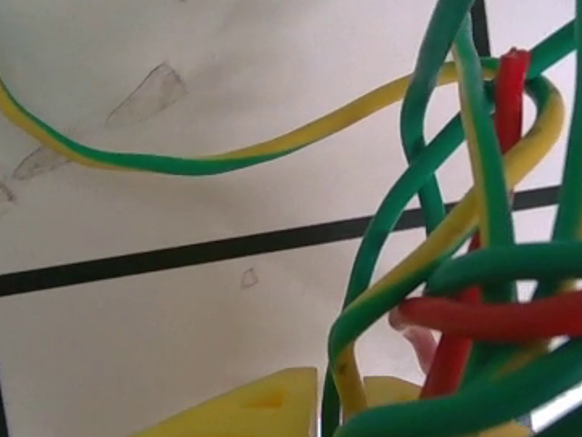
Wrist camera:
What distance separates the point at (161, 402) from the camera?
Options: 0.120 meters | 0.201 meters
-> 0.120 meters
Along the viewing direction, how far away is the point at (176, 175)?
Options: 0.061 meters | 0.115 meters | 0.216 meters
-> 0.115 meters
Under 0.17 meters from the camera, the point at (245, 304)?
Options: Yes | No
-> Yes
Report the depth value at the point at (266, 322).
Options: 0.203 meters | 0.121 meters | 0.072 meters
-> 0.121 meters
